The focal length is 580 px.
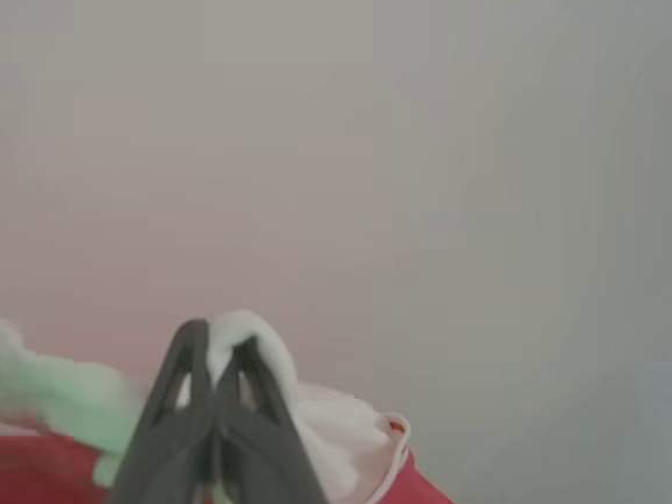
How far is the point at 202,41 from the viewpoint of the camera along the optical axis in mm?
288

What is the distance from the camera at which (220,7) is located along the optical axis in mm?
285

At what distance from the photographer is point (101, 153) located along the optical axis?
0.964 feet

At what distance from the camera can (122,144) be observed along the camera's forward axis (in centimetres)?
29.5

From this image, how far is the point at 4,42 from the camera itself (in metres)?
0.248

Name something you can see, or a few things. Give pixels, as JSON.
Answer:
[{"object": "garment", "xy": [1, 492]}]

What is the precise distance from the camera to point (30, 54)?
256mm
